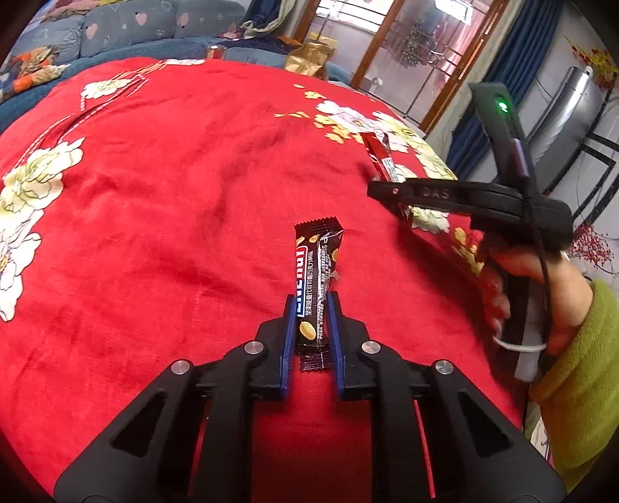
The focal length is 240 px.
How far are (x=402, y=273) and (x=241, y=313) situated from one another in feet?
0.398

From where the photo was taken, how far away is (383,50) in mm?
1631

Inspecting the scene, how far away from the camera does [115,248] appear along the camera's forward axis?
0.104 m

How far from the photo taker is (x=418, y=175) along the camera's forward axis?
29.3cm

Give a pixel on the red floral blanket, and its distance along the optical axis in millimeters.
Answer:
(174, 194), 136 millimeters

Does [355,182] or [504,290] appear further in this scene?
[355,182]

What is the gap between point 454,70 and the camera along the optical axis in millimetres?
1388

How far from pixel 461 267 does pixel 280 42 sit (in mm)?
2345

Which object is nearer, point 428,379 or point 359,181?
point 428,379

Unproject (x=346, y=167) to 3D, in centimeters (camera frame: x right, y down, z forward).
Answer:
(3.8, -8.1, 23.4)

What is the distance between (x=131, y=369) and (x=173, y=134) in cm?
19.2

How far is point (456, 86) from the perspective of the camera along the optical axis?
1.424m

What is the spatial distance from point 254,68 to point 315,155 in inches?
14.58

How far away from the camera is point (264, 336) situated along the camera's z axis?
0.087 m

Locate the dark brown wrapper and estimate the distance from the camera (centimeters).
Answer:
(317, 283), 11.7 centimeters

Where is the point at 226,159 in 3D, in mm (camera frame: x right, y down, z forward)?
(-65, -68, 171)

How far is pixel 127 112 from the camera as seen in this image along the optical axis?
0.593ft

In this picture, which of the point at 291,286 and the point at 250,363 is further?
the point at 291,286

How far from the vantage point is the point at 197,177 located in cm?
15.1
